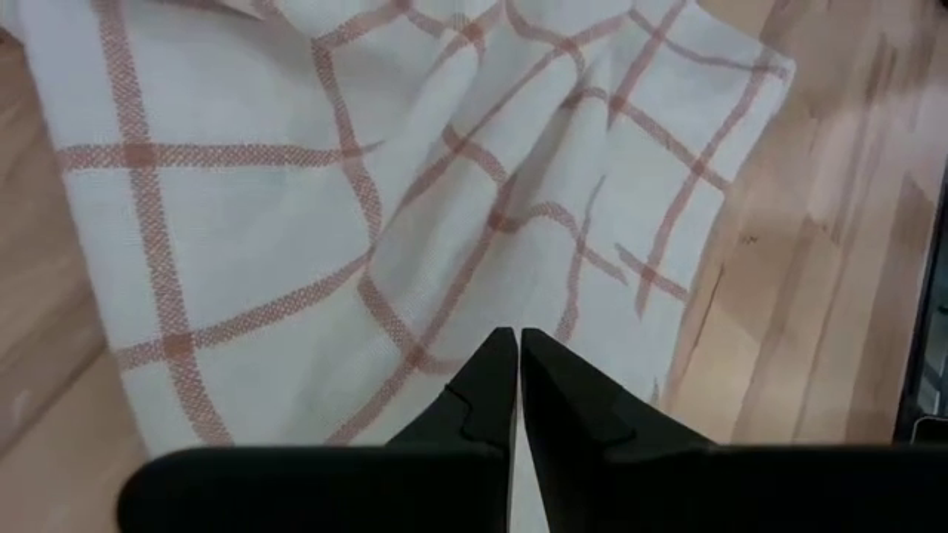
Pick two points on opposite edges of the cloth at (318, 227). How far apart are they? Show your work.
Real size ≈ 27.6 cm
Endpoints: (79, 227), (710, 227)
Apparent size = 710 - 79 = 631 px
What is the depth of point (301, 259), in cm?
17.0
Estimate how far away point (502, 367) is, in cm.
8.3
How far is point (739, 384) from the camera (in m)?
0.26
